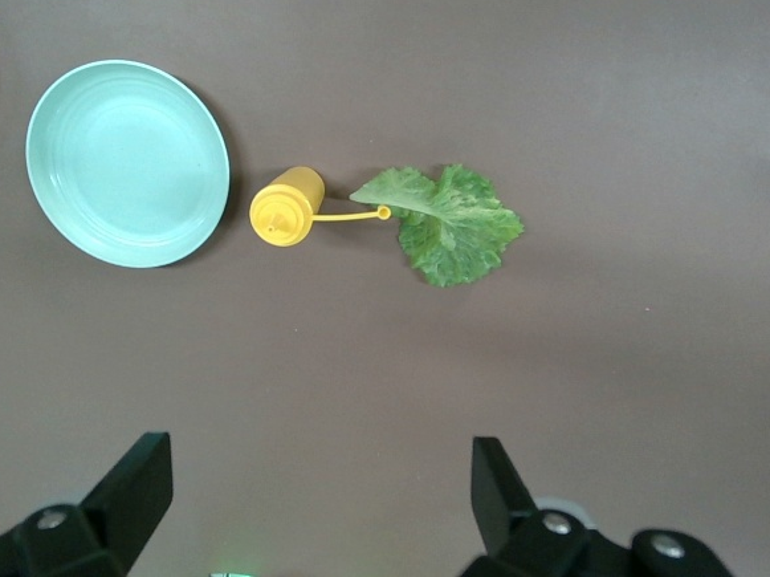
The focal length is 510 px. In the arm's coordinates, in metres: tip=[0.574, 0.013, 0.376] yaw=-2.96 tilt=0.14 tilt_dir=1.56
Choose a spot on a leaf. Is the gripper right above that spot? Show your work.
Leaf: at (457, 228)
Where the gripper would land: (355, 226)
Offset right in the image ~ 0.102 m
Offset up in the image ~ 0.001 m
Image right, in the arm's axes = (cos(yaw), sin(yaw)) = (cos(-2.96), sin(-2.96)) = (-0.984, -0.181)
Image up, in the arm's axes = (-sin(yaw), cos(yaw)) = (0.181, -0.984)
Move = offset right * image right + offset up * image up = 0.102 * (-0.984, -0.181) + 0.001 * (0.181, -0.984) = (-0.100, -0.019) m
New position = tip + move = (0.574, 0.013) + (-0.100, -0.019) = (0.474, -0.006) m
Distance to move = sqrt((-0.100)**2 + (-0.019)**2) = 0.102 m
Lined up (within 0.02 m)? 0.102 >= 0.02, so no
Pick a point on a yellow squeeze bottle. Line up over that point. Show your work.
Yellow squeeze bottle: at (284, 208)
Where the gripper would land: (355, 226)
Offset right in the image ~ -0.048 m
Offset up in the image ~ 0.042 m
Image right, in the arm's axes = (cos(yaw), sin(yaw)) = (cos(-2.96), sin(-2.96)) = (-0.984, -0.181)
Image up, in the arm's axes = (-sin(yaw), cos(yaw)) = (0.181, -0.984)
Move = offset right * image right + offset up * image up = -0.048 * (-0.984, -0.181) + 0.042 * (0.181, -0.984) = (0.055, -0.033) m
New position = tip + move = (0.574, 0.013) + (0.055, -0.033) = (0.629, -0.020) m
Distance to move = sqrt(0.055**2 + (-0.033)**2) = 0.064 m
Lined up to begin with (within 0.02 m)? 0.064 >= 0.02, so no
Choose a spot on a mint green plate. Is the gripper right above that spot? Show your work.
Mint green plate: at (127, 165)
Where the gripper would land: (355, 226)
Offset right in the image ~ -0.228 m
Offset up in the image ~ 0.065 m
Image right, in the arm's axes = (cos(yaw), sin(yaw)) = (cos(-2.96), sin(-2.96)) = (-0.984, -0.181)
Image up, in the arm's axes = (-sin(yaw), cos(yaw)) = (0.181, -0.984)
Move = offset right * image right + offset up * image up = -0.228 * (-0.984, -0.181) + 0.065 * (0.181, -0.984) = (0.236, -0.023) m
New position = tip + move = (0.574, 0.013) + (0.236, -0.023) = (0.810, -0.010) m
Distance to move = sqrt(0.236**2 + (-0.023)**2) = 0.237 m
Lined up (within 0.02 m)? 0.237 >= 0.02, so no
